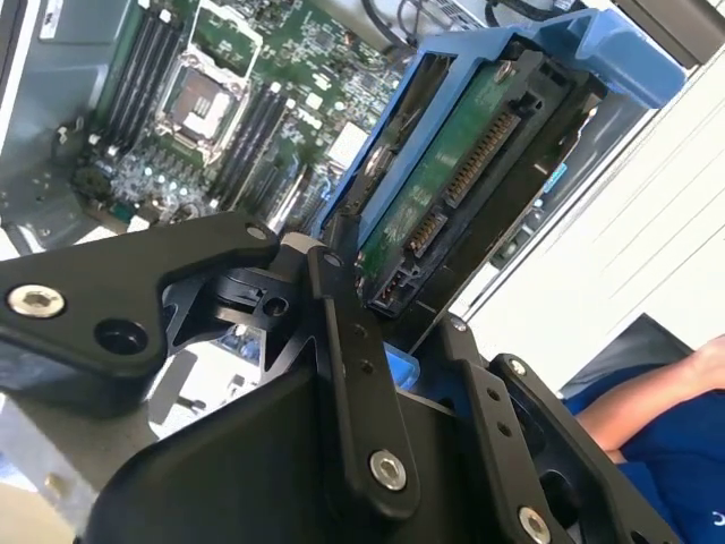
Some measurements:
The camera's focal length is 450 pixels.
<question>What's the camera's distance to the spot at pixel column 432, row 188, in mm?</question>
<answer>122 mm.</answer>
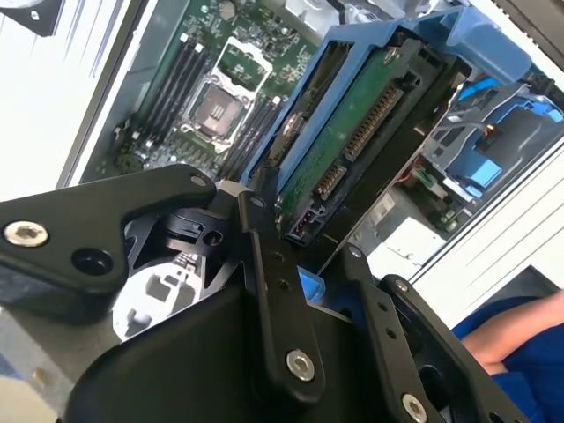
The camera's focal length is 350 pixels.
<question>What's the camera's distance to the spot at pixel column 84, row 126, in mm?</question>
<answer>352 mm.</answer>
